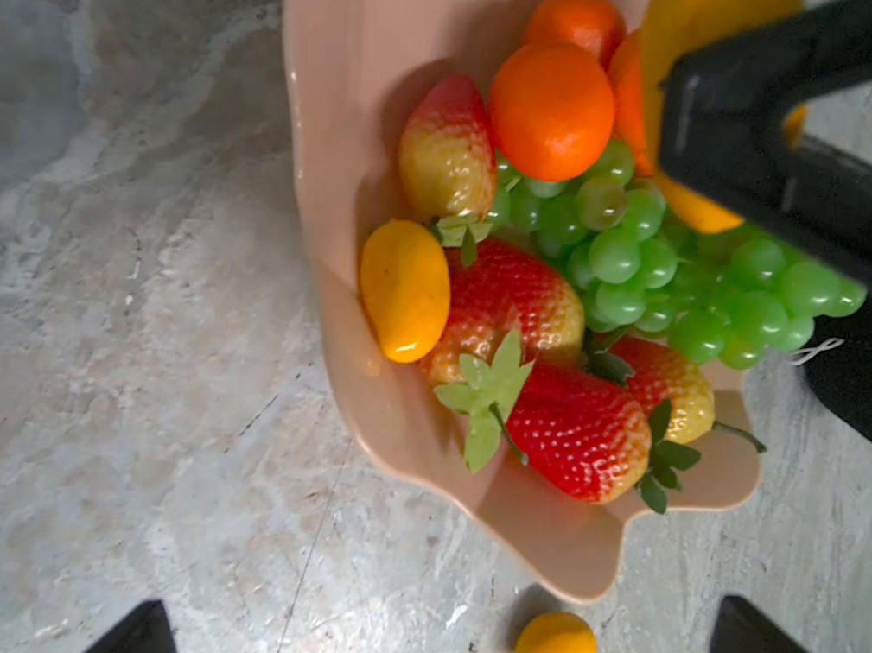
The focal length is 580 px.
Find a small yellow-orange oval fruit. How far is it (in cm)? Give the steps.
Position in the image: (556, 640)
Edges: (516, 647), (595, 652)
Size in pixels = √((595 − 516)² + (652 − 647)²) = 79 px
Physical size ≈ 3.5 cm
Distance from the camera = focal length × physical size ÷ size in pixels = 580 × 3.5 ÷ 79 = 25.7 cm
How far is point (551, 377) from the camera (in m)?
0.202
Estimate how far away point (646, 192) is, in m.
0.219
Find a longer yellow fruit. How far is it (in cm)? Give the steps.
Position in the image: (401, 263)
Edges: (404, 221), (404, 362)
Size in pixels = 362 − 221 = 141 px
Physical size ≈ 3.8 cm
Distance from the camera = focal length × physical size ÷ size in pixels = 580 × 3.8 ÷ 141 = 15.6 cm
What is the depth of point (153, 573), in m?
0.175
